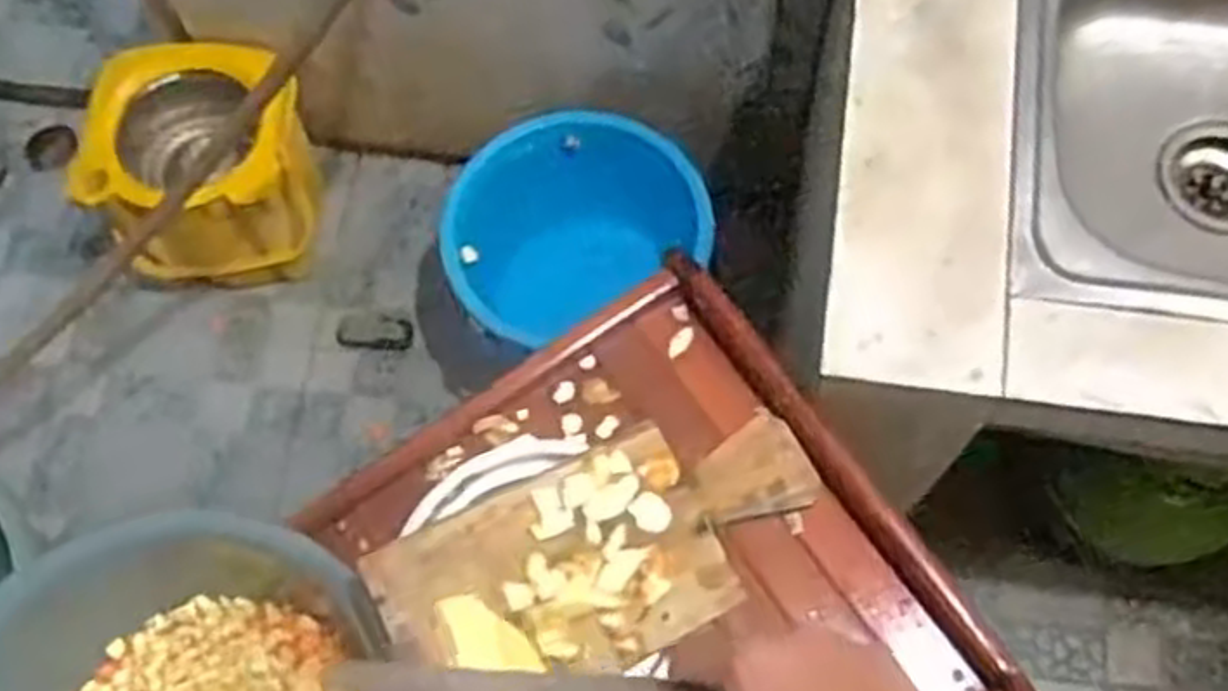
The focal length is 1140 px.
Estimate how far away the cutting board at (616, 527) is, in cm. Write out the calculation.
Endpoints: (399, 650), (808, 455)
True size ~ 25.9 cm
Size in the image = sqrt((808 - 399)**2 + (650 - 455)**2) = 453 px
Depth = focal length * true size / size in the image = 1140 * 25.9 / 453 = 65.2 cm
